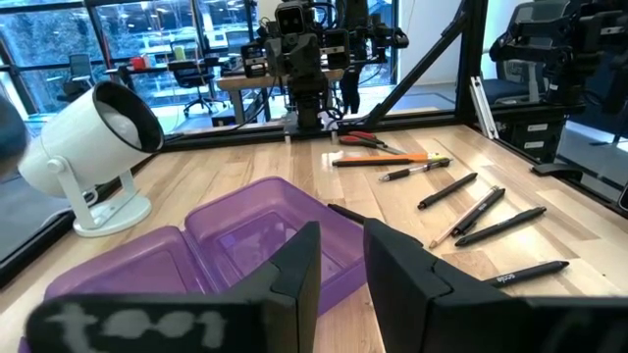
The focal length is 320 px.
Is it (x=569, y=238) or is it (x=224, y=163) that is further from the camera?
(x=224, y=163)

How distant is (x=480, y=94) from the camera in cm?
64.6

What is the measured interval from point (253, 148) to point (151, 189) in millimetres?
231

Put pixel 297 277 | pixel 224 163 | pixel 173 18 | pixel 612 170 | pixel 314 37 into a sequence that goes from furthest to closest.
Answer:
1. pixel 173 18
2. pixel 612 170
3. pixel 224 163
4. pixel 314 37
5. pixel 297 277

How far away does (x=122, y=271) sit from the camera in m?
0.36

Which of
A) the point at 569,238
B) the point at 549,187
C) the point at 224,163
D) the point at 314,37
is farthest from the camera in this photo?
the point at 224,163

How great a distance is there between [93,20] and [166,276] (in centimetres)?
432.6

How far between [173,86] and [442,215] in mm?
4072

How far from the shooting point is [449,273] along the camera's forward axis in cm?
6.8

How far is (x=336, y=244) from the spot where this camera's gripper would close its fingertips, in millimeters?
262

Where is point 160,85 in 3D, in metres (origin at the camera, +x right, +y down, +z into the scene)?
(-1.867, -1.124, 3.795)

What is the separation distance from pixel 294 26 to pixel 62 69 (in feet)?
14.64

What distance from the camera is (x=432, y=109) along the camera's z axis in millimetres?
837

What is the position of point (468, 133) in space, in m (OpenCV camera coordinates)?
(0.327, -0.097, 0.678)

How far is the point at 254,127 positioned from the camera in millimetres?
775

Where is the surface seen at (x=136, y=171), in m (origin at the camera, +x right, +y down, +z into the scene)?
(-0.365, -0.017, 0.645)

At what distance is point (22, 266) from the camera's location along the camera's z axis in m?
0.38

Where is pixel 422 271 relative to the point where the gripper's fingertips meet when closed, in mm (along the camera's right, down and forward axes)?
(13, 1, -41)

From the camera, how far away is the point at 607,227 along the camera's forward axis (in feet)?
1.17

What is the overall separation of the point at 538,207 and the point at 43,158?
62.2cm

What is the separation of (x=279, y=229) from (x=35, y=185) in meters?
0.31

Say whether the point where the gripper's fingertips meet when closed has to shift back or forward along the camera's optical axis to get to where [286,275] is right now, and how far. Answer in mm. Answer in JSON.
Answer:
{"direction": "back", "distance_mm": 43}

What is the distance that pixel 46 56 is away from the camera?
3.66 metres

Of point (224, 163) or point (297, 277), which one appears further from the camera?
point (224, 163)

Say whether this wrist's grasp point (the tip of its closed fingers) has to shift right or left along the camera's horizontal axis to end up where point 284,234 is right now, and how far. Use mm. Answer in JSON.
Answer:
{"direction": "left", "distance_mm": 50}

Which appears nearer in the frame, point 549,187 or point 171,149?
point 549,187

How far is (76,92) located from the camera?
146.77 inches
